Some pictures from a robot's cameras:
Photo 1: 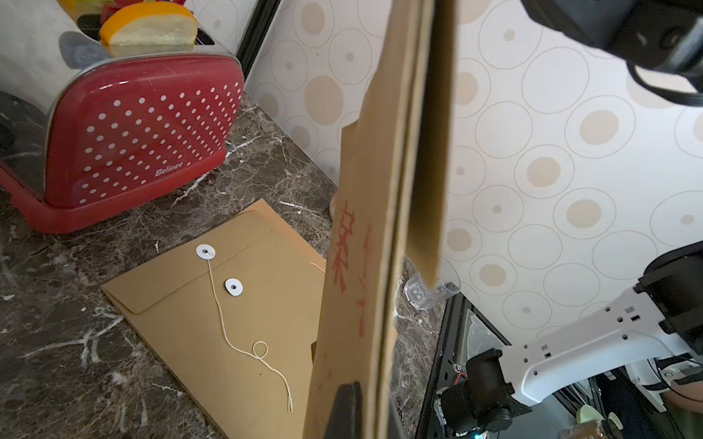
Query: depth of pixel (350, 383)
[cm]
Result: 8.4cm.
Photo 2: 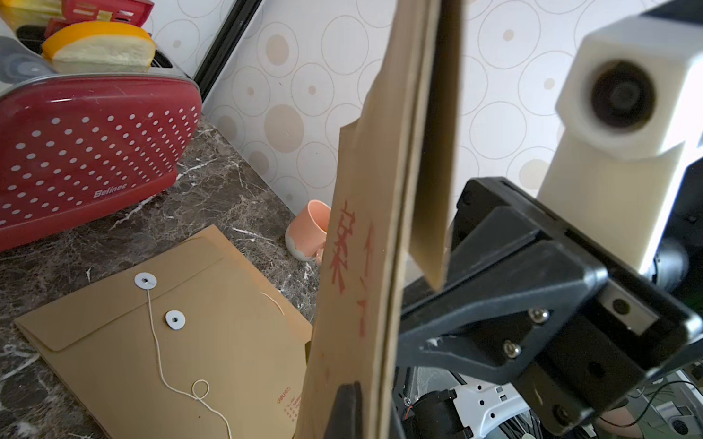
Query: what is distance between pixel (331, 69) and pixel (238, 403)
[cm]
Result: 60.6cm.
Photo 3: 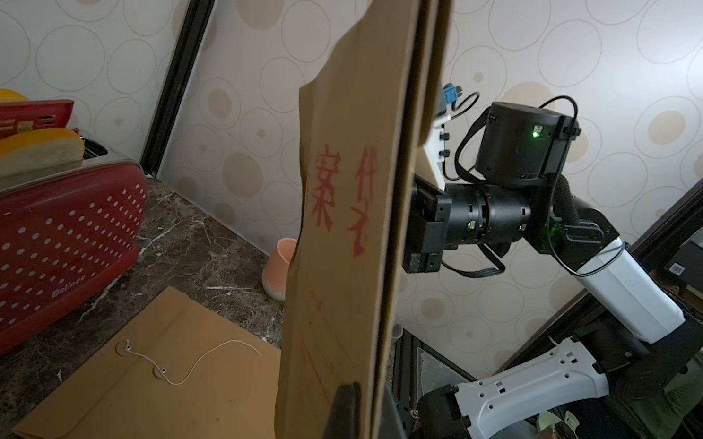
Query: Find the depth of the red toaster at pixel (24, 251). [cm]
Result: 32.0cm.
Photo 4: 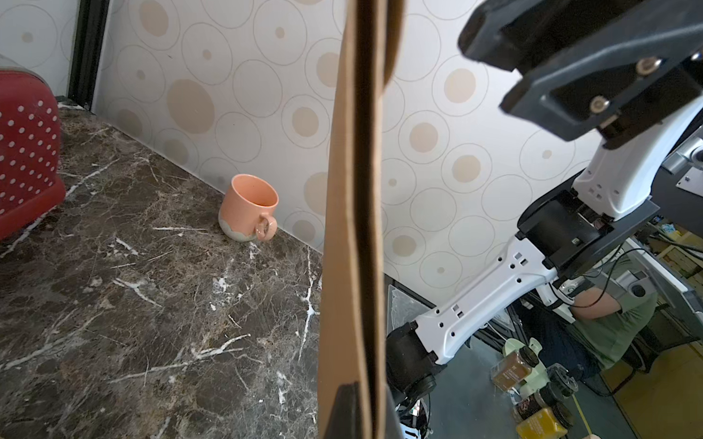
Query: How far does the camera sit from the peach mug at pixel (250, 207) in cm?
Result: 56.4cm.
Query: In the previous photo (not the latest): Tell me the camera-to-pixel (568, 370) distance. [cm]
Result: 42.6cm.
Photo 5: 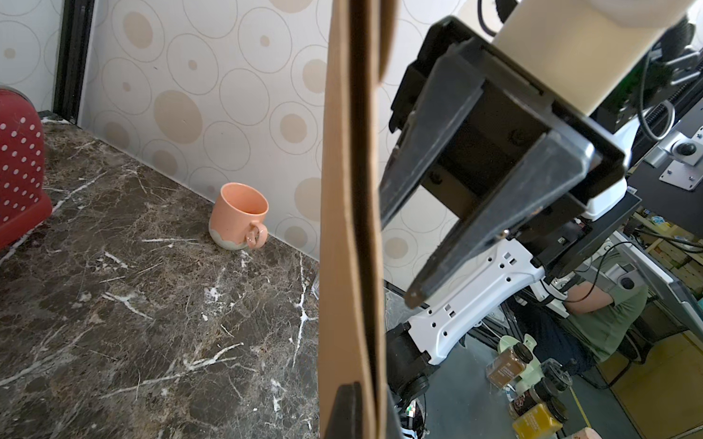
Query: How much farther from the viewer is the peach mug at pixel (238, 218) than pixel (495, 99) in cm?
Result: 43.9cm.
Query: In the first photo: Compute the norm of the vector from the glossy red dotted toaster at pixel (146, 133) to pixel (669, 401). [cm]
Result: 175.2cm.
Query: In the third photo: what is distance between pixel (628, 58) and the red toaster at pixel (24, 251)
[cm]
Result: 90.1cm.
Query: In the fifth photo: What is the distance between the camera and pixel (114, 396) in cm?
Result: 36.1cm.
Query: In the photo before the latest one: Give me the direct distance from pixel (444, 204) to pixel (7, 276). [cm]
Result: 69.8cm.
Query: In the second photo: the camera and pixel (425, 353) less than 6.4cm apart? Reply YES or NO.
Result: NO.
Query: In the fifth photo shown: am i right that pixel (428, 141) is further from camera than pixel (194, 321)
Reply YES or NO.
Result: NO.
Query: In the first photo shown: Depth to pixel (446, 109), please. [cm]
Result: 7.6cm.
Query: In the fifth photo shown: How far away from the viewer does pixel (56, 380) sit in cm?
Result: 34.6cm.
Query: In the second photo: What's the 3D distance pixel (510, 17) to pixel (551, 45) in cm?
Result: 8.7cm.
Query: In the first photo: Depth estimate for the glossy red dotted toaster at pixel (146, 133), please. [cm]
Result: 35.2cm.
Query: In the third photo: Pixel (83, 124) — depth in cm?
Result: 59.9cm.
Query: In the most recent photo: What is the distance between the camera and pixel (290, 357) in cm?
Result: 51.1cm.
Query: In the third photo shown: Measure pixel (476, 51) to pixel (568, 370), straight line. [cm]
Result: 52.9cm.
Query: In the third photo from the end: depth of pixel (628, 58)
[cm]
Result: 55.3cm.
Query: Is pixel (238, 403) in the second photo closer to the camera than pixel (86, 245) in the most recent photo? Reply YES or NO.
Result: YES.
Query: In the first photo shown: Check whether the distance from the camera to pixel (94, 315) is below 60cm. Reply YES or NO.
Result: YES.
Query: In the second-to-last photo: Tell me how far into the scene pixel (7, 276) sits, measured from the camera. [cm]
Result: 37.8cm.
